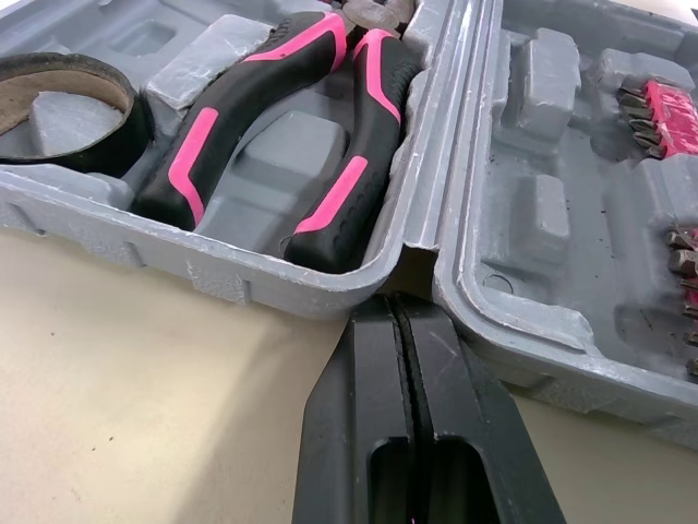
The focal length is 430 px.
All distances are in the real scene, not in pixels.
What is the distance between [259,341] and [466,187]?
0.057m

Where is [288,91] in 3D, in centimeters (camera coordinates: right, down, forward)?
(-1.9, -5.1, 12.6)

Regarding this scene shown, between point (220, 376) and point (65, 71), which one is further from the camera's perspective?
point (65, 71)

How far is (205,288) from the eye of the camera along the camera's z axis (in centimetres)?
8.9

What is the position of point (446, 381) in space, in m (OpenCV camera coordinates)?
(0.014, 0.017, 0.064)

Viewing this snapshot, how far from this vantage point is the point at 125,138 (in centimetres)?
10.1

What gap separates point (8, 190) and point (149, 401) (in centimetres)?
4.8

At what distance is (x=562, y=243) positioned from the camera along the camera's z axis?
105 millimetres

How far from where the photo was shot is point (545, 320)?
81 mm

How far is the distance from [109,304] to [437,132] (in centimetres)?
8.8

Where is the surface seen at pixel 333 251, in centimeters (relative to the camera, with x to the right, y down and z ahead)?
(-0.4, -0.2, 8.4)

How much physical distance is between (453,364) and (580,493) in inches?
1.60

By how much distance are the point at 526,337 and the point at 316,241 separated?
42 mm

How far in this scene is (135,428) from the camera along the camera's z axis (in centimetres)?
7.7

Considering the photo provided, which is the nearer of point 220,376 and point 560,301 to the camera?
point 220,376

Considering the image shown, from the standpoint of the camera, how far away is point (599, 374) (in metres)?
0.075

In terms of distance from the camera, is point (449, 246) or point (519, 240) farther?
point (519, 240)

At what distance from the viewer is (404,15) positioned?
15.9cm

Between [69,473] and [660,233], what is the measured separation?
14.6cm

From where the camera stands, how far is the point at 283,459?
7.7 cm

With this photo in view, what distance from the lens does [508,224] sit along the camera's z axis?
0.373ft
